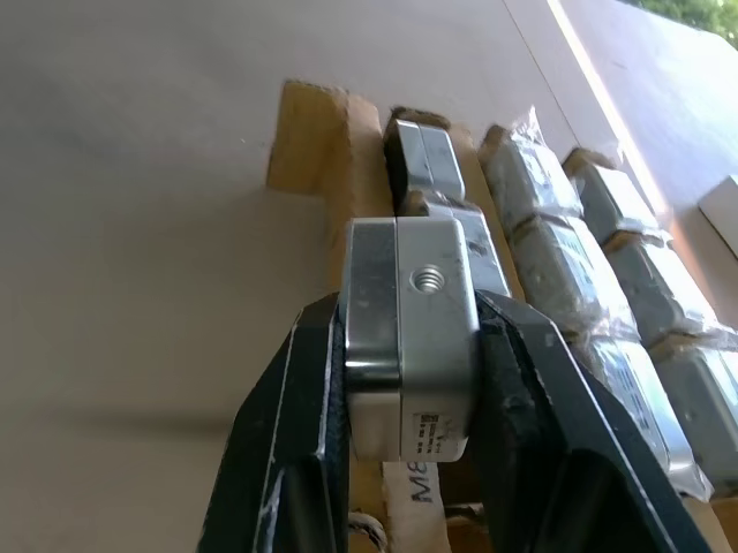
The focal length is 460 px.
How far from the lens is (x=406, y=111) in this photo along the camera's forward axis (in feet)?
0.588

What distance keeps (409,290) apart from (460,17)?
363 mm

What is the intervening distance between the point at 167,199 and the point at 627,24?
1.789 feet

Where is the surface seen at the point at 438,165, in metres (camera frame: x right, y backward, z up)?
(0.027, -0.165, 0.039)

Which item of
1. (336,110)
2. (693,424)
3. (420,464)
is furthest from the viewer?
(336,110)

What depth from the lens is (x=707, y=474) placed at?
0.430 feet

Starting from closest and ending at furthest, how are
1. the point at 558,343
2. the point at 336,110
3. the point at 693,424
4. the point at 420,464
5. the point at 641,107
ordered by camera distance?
the point at 558,343
the point at 420,464
the point at 693,424
the point at 336,110
the point at 641,107

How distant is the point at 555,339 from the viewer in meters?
0.071

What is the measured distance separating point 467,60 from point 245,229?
0.774 feet

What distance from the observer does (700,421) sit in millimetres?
137

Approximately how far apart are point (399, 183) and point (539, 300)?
6.0 cm

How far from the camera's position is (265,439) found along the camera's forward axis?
0.195 feet

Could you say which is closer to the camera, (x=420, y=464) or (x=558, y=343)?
(x=558, y=343)

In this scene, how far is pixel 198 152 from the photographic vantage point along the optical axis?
7.54 inches

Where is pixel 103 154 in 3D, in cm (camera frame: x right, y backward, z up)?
(-10.0, -17.5, 4.6)

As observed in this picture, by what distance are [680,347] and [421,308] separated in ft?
0.390

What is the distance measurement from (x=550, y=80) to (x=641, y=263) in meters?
0.236

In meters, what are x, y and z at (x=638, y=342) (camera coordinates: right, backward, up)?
(0.083, -0.138, -0.021)

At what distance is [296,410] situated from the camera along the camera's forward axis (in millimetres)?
62

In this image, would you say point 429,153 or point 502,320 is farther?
point 429,153

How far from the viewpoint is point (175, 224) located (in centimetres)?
16.7

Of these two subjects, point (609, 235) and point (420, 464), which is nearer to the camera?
point (420, 464)

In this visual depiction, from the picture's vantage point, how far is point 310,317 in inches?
3.25
